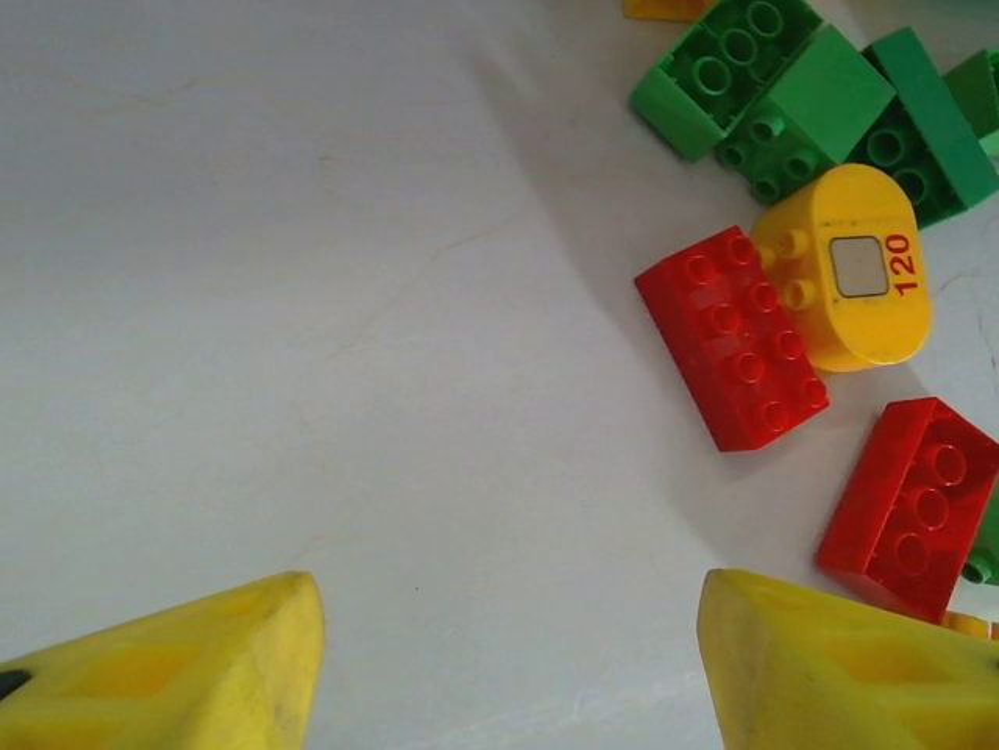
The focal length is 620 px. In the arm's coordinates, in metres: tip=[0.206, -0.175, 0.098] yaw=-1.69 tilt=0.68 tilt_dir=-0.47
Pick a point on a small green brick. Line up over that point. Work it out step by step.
Small green brick: at (743, 42)
Where the gripper would land: (431, 552)
Offset right in the picture ≈ 0.099 m
Offset up in the picture ≈ 0.160 m
Picture right, in the arm's axes = (cos(yaw), sin(yaw)) = (cos(-1.69), sin(-1.69)) = (-0.119, -0.993)
Picture up, in the arm's axes = (-sin(yaw), cos(yaw)) = (0.993, -0.119)
Move = offset right * picture right + offset up * picture up = 0.099 * (-0.119, -0.993) + 0.160 * (0.993, -0.119) = (0.147, -0.117) m
New position = tip + move = (0.206, -0.175) + (0.147, -0.117) = (0.353, -0.292) m
Distance to move = sqrt(0.147^2 + (-0.117)^2) = 0.188 m
Lined up already (within 0.02 m)? 0.188 >= 0.02, so no
